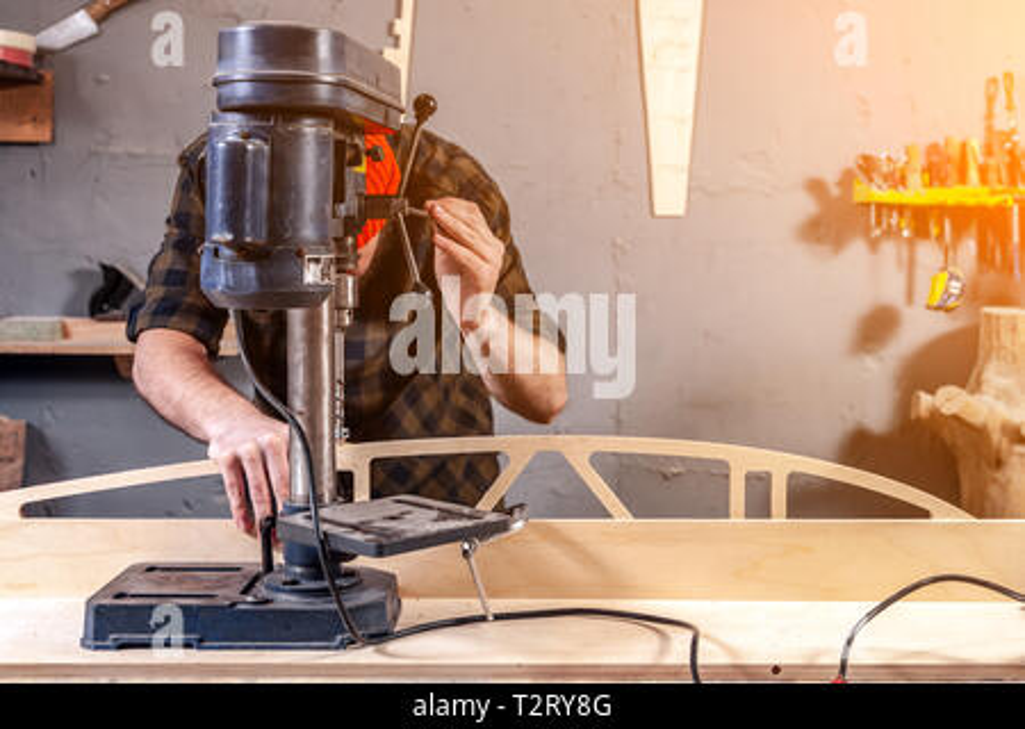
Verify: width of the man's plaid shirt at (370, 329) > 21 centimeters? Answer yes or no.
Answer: Yes
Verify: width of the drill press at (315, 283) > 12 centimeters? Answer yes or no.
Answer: Yes
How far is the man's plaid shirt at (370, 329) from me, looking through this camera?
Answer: Around 210.0 centimeters
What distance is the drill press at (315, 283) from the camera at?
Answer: Around 144.7 centimeters
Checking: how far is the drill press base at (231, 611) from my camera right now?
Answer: Around 148.8 centimeters
